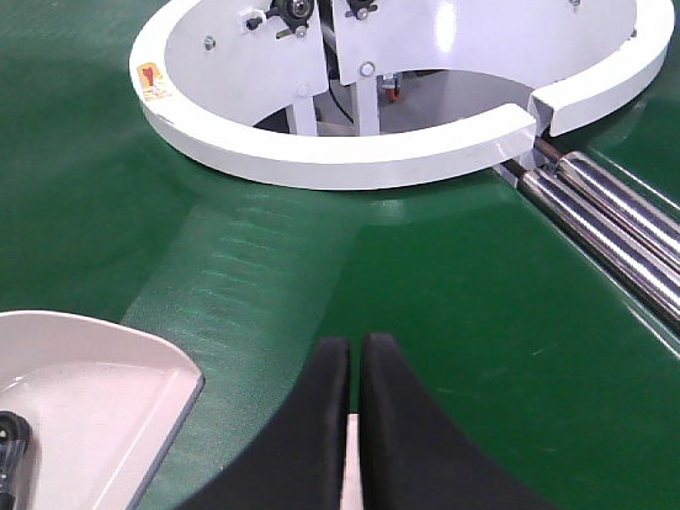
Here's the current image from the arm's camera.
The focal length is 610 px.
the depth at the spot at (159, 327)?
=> ~471 millimetres
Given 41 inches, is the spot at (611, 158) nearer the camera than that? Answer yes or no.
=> yes
